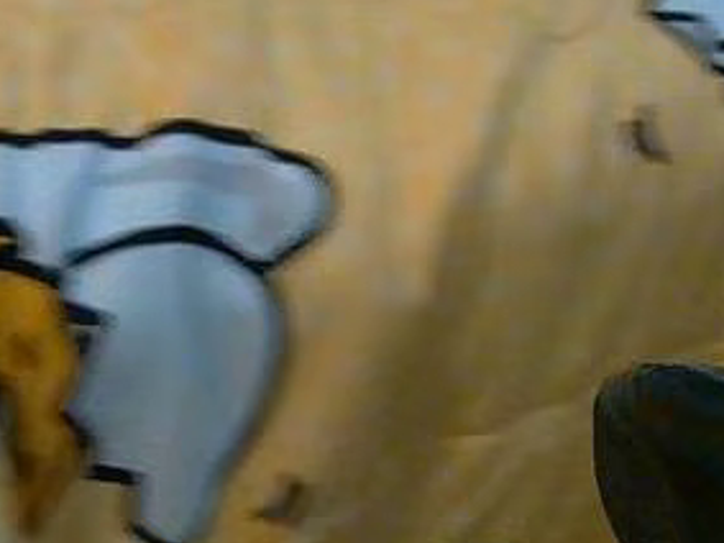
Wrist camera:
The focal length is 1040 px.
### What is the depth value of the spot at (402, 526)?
0.477m

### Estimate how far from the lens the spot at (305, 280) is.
0.392m

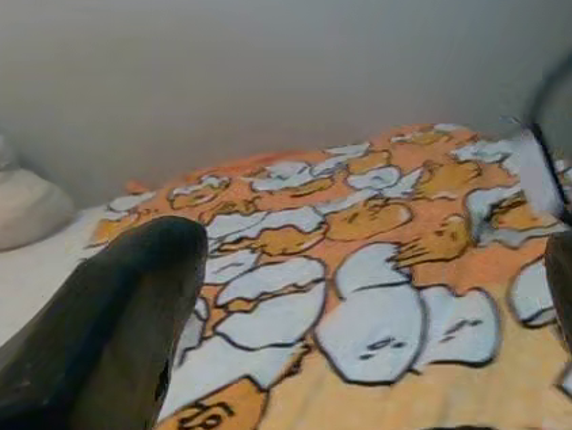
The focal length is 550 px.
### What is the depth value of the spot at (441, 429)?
0.406m

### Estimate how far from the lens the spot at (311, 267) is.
0.727m

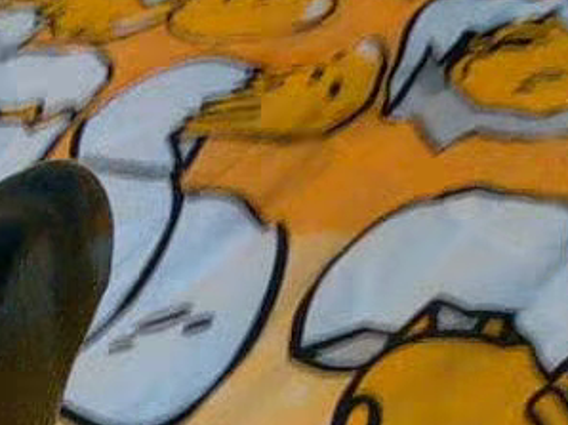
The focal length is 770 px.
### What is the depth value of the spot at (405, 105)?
0.471m

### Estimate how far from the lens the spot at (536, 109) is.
0.453m

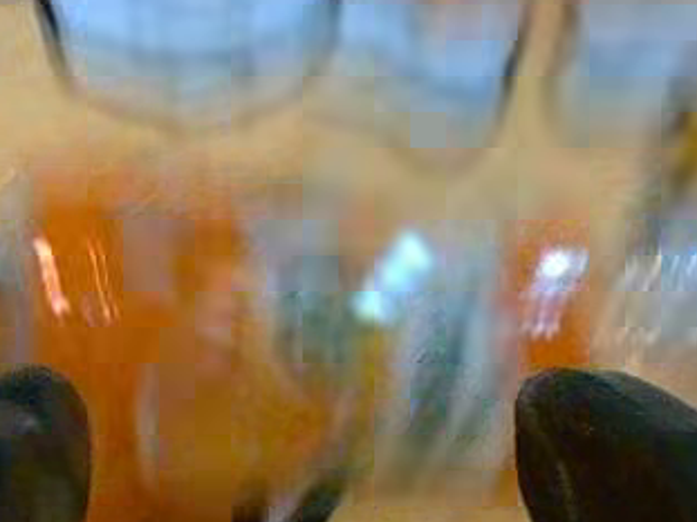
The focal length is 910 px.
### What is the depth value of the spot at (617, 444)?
0.086m

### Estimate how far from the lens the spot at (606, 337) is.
0.214m

